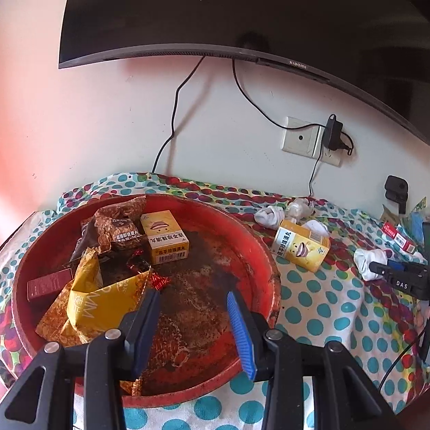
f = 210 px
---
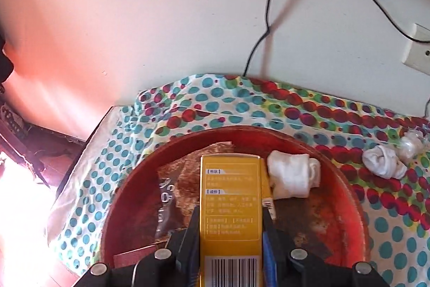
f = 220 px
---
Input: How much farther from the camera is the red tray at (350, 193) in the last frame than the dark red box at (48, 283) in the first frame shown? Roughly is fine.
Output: 4 centimeters.
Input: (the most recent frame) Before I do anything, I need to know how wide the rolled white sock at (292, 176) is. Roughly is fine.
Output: Around 6 centimeters.
